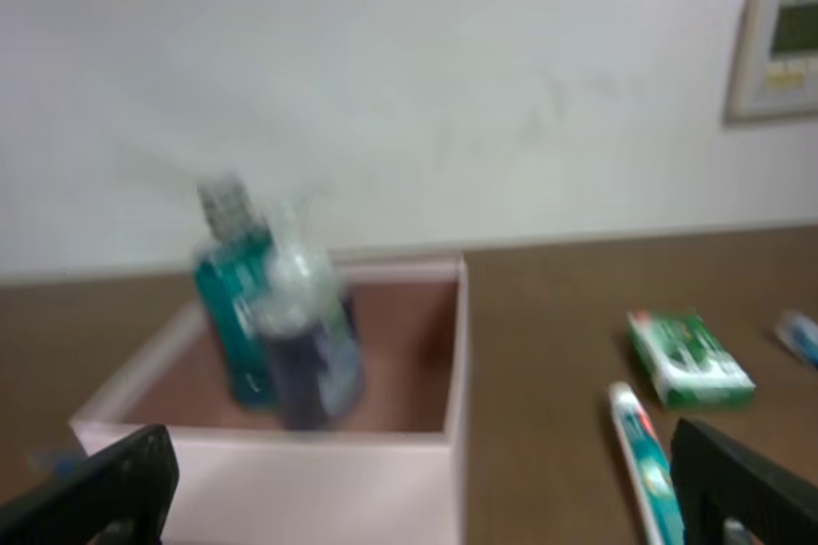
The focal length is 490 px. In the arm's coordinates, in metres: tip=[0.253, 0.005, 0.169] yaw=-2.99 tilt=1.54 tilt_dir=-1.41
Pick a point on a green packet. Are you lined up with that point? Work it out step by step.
Green packet: pixel (699, 379)
Going straight down, the gripper lands: below the picture
Offset right in the picture ≈ 0.182 m
Offset up in the picture ≈ 0.198 m
Picture right, in the arm's axes = (cos(yaw), sin(yaw)) = (cos(-2.99), sin(-2.99)) = (-0.989, -0.151)
Picture up, in the arm's axes = (-sin(yaw), cos(yaw)) = (0.151, -0.989)
Move = offset right × picture right + offset up × picture up = 0.182 × (-0.989, -0.151) + 0.198 × (0.151, -0.989) = (-0.150, -0.223) m
Goal = tip + move = (0.253, 0.005) + (-0.150, -0.223) = (0.103, -0.218) m
Distance to move = √((-0.150)² + (-0.223)²) = 0.269 m
Lined up (within 0.02 m)? 0.269 ≥ 0.02, so no
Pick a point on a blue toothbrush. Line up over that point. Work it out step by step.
Blue toothbrush: pixel (800, 332)
Going straight down, the gripper lands: below the picture
Offset right in the picture ≈ 0.291 m
Offset up in the picture ≈ 0.254 m
Picture right, in the arm's axes = (cos(yaw), sin(yaw)) = (cos(-2.99), sin(-2.99)) = (-0.989, -0.151)
Picture up, in the arm's axes = (-sin(yaw), cos(yaw)) = (0.151, -0.989)
Move = offset right × picture right + offset up × picture up = 0.291 × (-0.989, -0.151) + 0.254 × (0.151, -0.989) = (-0.249, -0.295) m
Goal = tip + move = (0.253, 0.005) + (-0.249, -0.295) = (0.004, -0.290) m
Distance to move = √((-0.249)² + (-0.295)²) = 0.386 m
Lined up before the move (within 0.02 m)? 0.386 ≥ 0.02, so no
